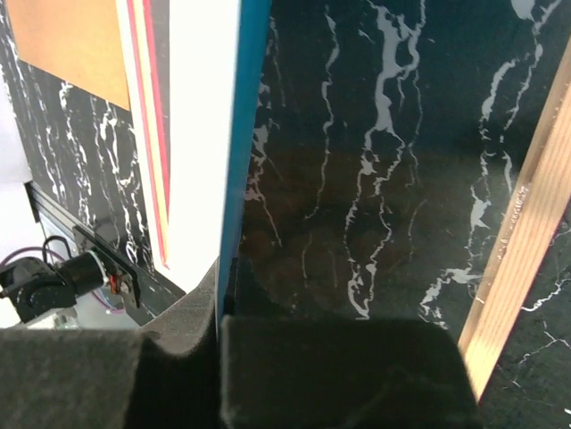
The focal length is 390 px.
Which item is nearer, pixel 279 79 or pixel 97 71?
pixel 279 79

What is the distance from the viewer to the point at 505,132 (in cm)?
18.7

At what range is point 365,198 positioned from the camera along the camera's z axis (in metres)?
0.25

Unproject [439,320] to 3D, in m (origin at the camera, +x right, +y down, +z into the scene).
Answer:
(0.093, 0.065, 0.244)

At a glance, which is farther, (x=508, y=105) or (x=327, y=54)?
(x=327, y=54)

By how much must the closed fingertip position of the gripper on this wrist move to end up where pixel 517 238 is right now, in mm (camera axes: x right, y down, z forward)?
(125, -8, 35)

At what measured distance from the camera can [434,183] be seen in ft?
0.71

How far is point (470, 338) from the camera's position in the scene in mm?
222

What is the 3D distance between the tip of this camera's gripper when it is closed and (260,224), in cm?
17.3

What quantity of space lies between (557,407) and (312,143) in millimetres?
200

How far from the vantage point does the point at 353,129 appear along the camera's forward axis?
23.6 cm

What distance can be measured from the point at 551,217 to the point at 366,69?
0.12 m

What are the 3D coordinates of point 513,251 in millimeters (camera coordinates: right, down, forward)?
(103, 17, 185)

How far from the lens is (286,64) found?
24.9 cm

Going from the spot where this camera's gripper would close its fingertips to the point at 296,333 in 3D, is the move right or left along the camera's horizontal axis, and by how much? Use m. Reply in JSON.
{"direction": "right", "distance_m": 0.022}

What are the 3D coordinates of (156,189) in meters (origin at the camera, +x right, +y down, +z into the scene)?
(-0.133, -0.026, 0.389)

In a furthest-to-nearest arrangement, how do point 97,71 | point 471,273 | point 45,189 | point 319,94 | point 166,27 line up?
point 45,189, point 97,71, point 166,27, point 319,94, point 471,273

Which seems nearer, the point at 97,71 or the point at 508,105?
the point at 508,105

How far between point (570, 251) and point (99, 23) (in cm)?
41.7

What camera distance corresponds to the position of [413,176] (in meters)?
0.22

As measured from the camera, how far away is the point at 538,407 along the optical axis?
224 millimetres

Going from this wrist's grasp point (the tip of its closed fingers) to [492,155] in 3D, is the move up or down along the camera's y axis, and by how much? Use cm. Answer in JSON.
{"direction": "up", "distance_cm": 4.7}

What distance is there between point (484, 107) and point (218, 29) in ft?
0.60

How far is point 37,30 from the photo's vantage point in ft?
1.53

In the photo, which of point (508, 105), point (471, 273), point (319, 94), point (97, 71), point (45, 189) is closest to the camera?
point (508, 105)

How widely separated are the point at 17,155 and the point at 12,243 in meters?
0.20

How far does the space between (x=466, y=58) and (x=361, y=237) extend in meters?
0.12
